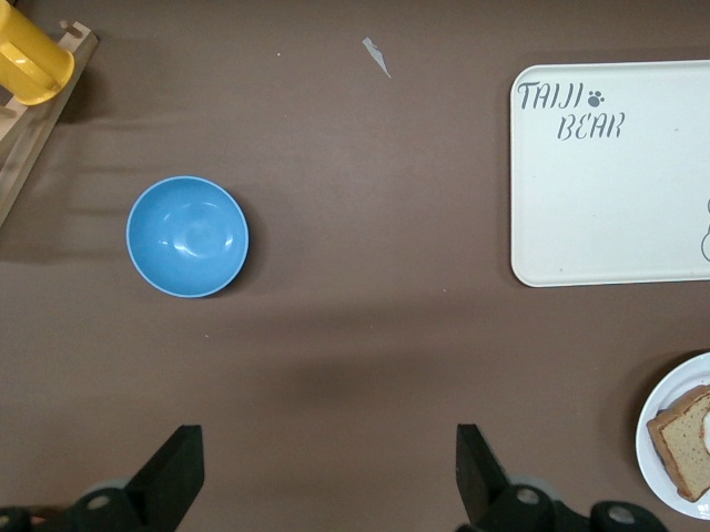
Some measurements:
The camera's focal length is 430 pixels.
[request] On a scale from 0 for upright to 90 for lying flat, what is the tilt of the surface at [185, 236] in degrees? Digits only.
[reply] 78
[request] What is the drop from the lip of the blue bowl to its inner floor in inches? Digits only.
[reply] 1.5
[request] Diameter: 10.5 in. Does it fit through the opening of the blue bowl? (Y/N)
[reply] N
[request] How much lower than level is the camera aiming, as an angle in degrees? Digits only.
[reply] 85
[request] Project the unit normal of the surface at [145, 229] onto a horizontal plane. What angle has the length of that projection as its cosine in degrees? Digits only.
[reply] 39
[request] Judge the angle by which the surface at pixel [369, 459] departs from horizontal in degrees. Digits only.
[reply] 0
